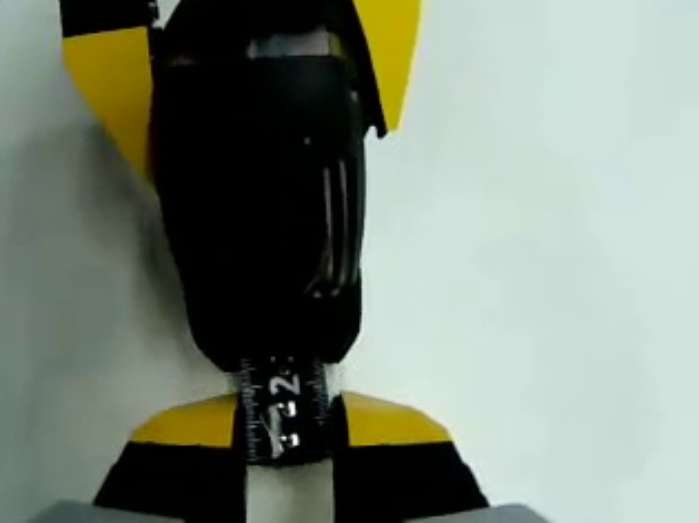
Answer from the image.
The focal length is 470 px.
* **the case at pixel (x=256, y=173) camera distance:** 8.9 centimetres
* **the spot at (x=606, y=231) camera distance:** 17.9 centimetres
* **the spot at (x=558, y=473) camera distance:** 13.1 centimetres
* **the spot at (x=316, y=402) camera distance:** 12.1 centimetres
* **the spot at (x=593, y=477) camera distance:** 13.0 centimetres
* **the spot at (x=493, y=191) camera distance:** 18.3 centimetres
